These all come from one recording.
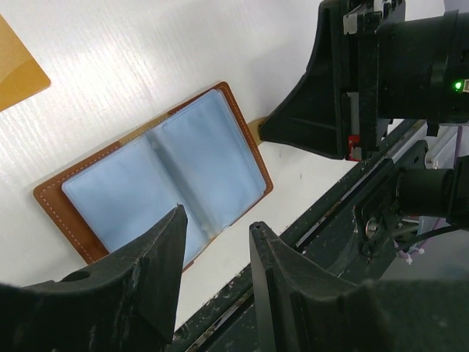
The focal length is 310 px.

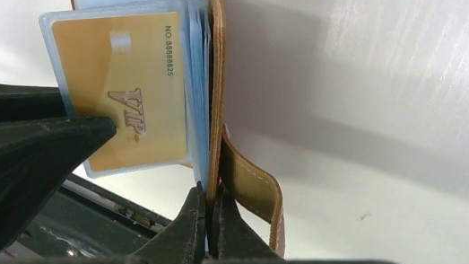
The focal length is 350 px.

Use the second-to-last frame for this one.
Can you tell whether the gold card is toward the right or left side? left
